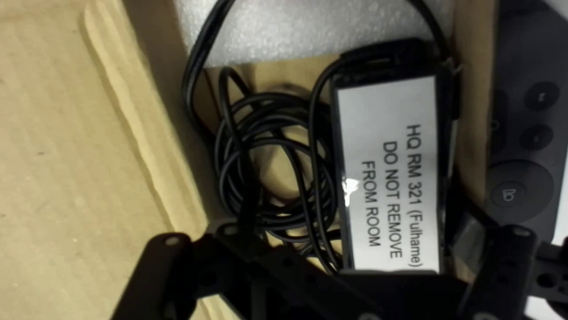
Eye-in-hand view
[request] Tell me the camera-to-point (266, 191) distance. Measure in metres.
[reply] 0.188 meters
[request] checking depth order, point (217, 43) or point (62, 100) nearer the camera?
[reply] Point (62, 100)
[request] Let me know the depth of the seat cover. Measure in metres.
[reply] I don't see the seat cover anywhere in the frame.
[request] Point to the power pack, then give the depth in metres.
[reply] (390, 178), 0.138 meters
